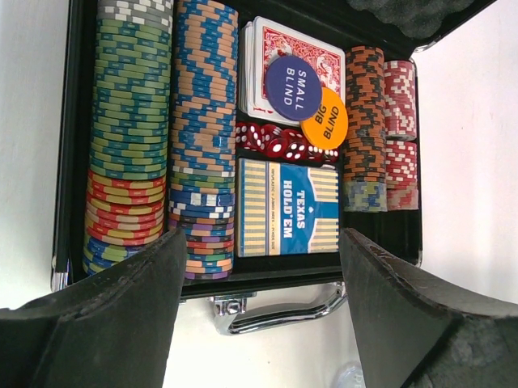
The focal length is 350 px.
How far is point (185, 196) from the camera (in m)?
0.196
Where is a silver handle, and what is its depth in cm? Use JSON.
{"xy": [301, 311], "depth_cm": 28.2}
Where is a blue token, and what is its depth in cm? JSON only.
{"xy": [291, 80], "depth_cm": 25.1}
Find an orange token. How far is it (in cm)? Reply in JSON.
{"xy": [325, 127], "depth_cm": 27.0}
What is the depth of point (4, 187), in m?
0.179
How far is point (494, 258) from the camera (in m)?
0.486
